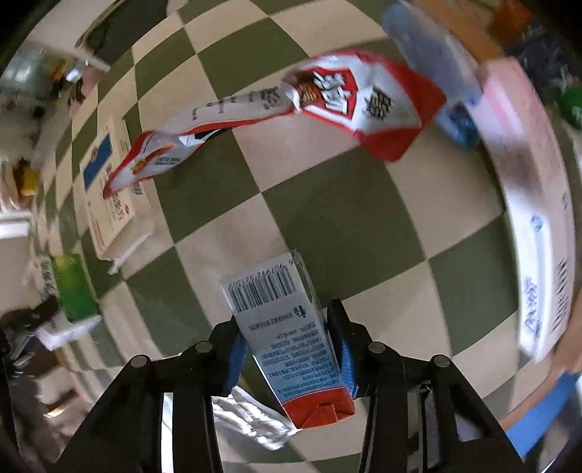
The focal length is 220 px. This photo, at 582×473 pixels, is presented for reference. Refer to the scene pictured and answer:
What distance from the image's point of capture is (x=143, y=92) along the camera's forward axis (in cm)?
14.5

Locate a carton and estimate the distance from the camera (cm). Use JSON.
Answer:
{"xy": [284, 335], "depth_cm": 8.9}

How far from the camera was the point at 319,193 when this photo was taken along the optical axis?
0.12m

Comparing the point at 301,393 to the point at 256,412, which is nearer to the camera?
the point at 301,393

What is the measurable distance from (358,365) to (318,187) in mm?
95

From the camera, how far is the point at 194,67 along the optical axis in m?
0.13

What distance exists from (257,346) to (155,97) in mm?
215

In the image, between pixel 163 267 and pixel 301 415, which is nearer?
pixel 301 415

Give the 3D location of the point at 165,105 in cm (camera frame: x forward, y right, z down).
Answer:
(14.0, -10.4, -12.1)

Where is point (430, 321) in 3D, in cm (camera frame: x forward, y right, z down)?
(11.7, 9.1, 4.7)

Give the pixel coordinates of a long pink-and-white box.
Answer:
(527, 189)

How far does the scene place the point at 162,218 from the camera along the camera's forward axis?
0.477 feet

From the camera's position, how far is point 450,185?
10.8 centimetres

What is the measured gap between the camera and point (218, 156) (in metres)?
0.13

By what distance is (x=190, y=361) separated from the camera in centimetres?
6.7

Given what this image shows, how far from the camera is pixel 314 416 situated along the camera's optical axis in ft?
0.29

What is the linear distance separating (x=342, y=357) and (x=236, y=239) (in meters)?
0.09

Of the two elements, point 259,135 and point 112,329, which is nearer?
point 259,135

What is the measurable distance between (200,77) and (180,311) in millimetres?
187
